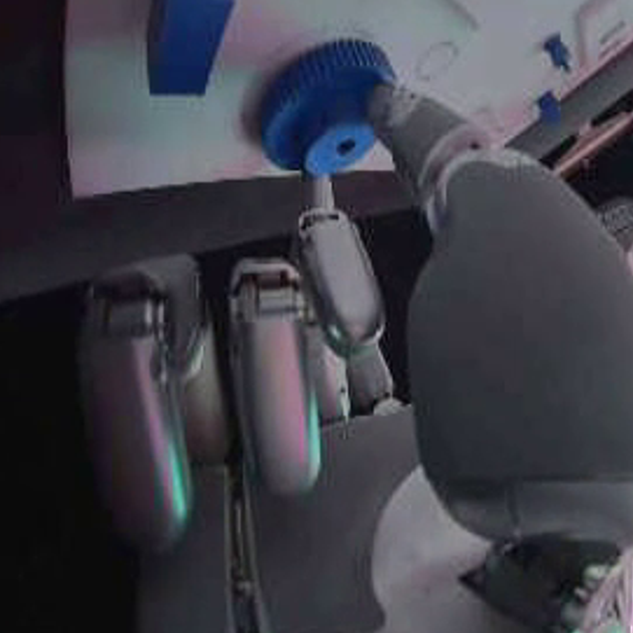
Operator: Say the depth of the spot at (x=213, y=190). Report lengths in millimeters. Leave out the unit.
Robot: 164
Operator: Need depth of the spot at (x=543, y=24) from the camera. Report lengths in millimeters. Leave out the unit.
Robot: 109
Operator: Please compare the spot at (x=162, y=181) and the wheel at (x=330, y=103) and say which is nearer to the camera.
Robot: wheel at (x=330, y=103)
Operator: Between the spot at (x=253, y=17) and the blue block at (x=188, y=8), which is further from where the shot was taken?
Robot: spot at (x=253, y=17)
Operator: Depth estimate for the spot at (x=199, y=190), please. Report lengths in millimeters. Leave out the unit.
Robot: 159
Operator: How far from the camera would you say the spot at (x=458, y=54) is? Report lengths in millimeters. Leave out the unit.
Robot: 119
Operator: What is the depth value of the spot at (x=447, y=92)? Report lengths in millimeters. Leave out the unit.
Robot: 149
